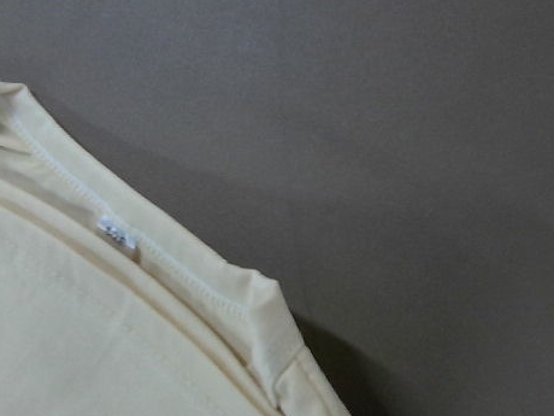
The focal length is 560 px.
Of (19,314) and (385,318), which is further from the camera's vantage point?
(19,314)

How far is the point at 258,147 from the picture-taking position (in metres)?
0.219

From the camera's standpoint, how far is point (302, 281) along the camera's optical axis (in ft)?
0.696

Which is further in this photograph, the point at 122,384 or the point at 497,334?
the point at 122,384

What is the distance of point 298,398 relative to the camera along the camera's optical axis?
6.81 inches

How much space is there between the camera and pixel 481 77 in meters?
0.200

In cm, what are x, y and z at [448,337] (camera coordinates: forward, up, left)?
(19.8, -4.7, -6.2)

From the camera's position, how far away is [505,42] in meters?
0.199

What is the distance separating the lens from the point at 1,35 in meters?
0.250

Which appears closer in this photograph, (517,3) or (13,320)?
(517,3)

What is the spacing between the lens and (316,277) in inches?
8.31

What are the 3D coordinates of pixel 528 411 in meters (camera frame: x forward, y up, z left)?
(0.191, -0.072, -0.088)

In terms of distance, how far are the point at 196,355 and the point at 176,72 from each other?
0.368 ft

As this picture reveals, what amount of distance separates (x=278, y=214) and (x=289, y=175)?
0.015m

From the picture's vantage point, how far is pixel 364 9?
0.695ft

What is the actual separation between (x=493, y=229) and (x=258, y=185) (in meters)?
0.089

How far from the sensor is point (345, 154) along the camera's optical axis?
211 mm

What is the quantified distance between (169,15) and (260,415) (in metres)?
0.160

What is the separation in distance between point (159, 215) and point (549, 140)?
14.8cm

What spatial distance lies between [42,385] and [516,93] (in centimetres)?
21.8

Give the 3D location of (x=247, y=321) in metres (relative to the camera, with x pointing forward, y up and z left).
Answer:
(0.197, -0.040, 0.010)
